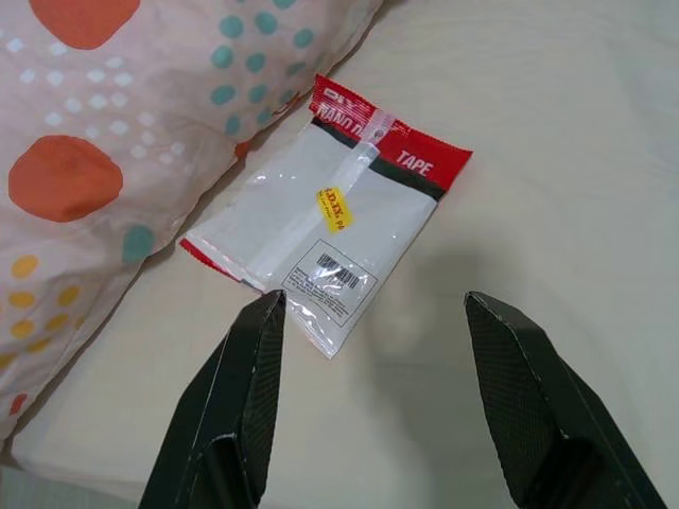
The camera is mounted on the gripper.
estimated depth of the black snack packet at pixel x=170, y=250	Not in frame.
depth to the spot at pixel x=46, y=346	294mm.
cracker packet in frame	Nope.
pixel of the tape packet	x=329, y=229
